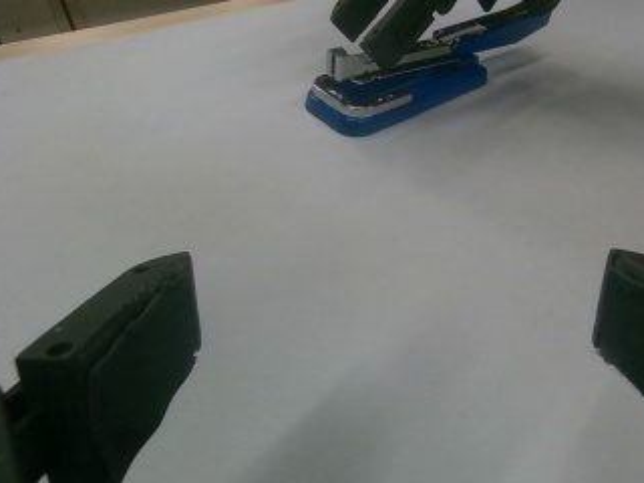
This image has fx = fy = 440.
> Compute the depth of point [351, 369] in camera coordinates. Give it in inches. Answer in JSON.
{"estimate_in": 6}
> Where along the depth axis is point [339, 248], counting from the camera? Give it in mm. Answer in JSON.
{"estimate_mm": 198}
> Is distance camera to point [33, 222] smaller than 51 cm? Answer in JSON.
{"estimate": true}
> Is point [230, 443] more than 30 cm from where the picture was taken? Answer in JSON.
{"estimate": false}
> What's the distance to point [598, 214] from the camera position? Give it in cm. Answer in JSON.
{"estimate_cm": 21}
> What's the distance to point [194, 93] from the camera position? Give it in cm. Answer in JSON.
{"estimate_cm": 30}
